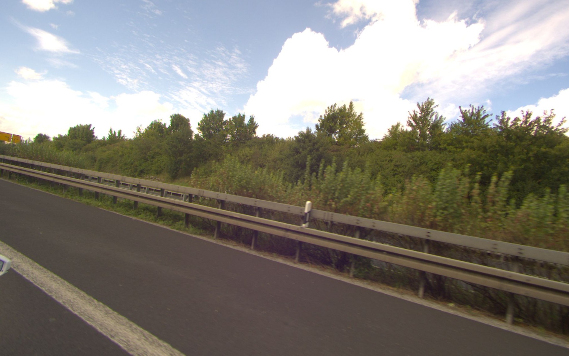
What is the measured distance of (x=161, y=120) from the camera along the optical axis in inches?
2492

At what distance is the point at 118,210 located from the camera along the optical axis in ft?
33.1

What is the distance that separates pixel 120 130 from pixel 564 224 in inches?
3559

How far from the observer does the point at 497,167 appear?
21788mm

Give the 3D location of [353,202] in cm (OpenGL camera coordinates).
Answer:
(154, -36, -658)

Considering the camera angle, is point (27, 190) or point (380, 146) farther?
point (380, 146)

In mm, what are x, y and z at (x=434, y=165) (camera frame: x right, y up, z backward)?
(13265, 1784, -26157)

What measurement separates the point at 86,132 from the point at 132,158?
32838mm

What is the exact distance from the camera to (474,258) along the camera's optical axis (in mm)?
5688

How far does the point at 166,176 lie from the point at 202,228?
4191 centimetres

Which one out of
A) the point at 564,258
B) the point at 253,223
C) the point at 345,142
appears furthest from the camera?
the point at 345,142

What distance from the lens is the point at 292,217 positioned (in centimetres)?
818

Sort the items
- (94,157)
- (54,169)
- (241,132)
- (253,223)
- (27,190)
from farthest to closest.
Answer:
(94,157), (241,132), (54,169), (27,190), (253,223)

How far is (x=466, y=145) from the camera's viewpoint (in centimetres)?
2659

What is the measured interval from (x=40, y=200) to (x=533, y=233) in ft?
43.2

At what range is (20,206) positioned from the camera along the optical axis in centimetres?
823

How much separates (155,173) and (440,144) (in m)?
42.3

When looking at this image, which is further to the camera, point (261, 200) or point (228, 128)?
point (228, 128)

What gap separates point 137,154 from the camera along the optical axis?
5143 centimetres

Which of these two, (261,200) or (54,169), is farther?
(54,169)

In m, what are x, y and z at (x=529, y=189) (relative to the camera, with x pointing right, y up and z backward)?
(16.74, -0.24, -20.11)

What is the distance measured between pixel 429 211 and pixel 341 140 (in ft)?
99.0

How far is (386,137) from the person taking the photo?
3302 cm
